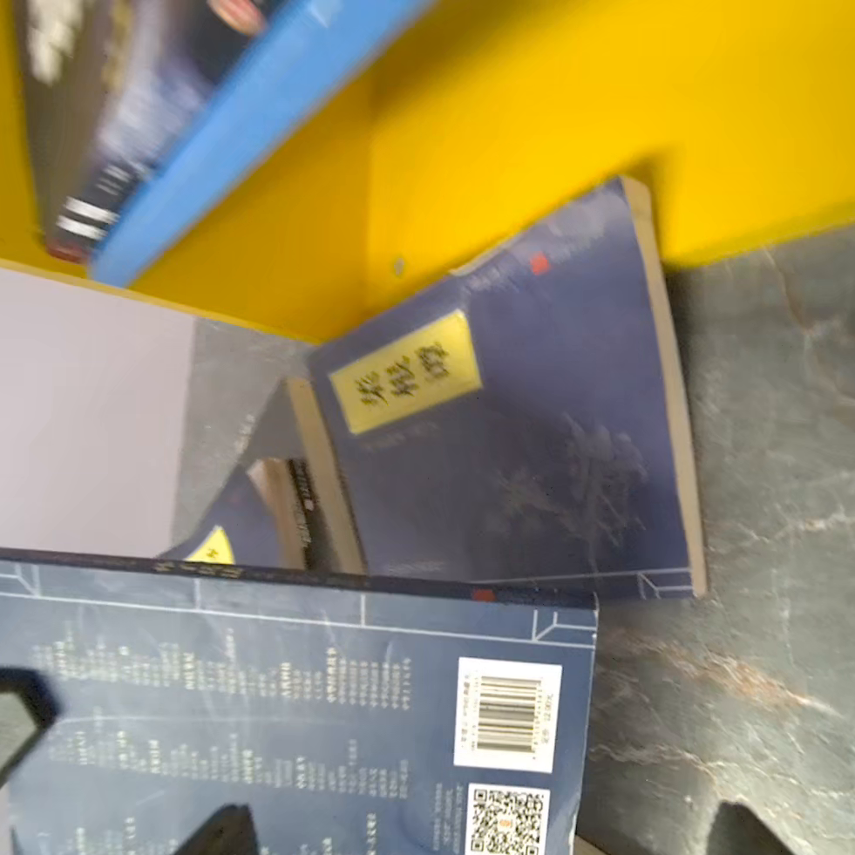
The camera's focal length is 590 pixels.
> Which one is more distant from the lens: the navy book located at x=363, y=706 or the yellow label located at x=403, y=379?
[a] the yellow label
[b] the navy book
[a]
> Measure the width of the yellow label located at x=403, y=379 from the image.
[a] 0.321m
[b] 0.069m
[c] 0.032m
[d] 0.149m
[c]
